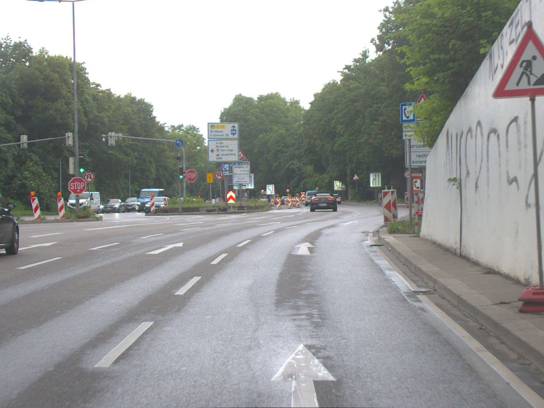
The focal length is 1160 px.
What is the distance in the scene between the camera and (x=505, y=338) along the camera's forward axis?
11.2 m

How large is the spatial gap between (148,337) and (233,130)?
67735mm

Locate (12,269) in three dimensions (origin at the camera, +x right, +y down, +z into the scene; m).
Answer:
(-4.38, 1.10, 19.72)

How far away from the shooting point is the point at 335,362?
9765 mm

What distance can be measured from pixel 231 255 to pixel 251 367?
47.1 feet

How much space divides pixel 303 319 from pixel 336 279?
5.38m

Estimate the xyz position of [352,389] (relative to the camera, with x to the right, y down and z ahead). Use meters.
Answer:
(0.59, 1.36, 8.61)

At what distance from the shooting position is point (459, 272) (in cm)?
1750

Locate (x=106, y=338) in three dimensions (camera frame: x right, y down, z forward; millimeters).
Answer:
(-1602, 1291, 11318)

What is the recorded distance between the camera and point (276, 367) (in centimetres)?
956

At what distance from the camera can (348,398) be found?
8254 mm

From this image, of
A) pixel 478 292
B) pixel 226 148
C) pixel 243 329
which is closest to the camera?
pixel 243 329

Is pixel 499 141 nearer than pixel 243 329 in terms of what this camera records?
No

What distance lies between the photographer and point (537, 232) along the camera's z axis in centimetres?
1462

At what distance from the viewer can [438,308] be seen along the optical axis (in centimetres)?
1401

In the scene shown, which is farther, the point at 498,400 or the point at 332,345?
the point at 332,345

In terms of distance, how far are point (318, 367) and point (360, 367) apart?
346mm

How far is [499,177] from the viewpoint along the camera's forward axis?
17.5m

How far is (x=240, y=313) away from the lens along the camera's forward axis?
13.2 meters

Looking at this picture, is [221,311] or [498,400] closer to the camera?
[498,400]

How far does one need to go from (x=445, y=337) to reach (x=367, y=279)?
6.67 metres

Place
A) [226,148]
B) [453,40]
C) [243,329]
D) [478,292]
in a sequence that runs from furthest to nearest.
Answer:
[226,148]
[453,40]
[478,292]
[243,329]

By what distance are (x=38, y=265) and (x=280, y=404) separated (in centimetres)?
1343
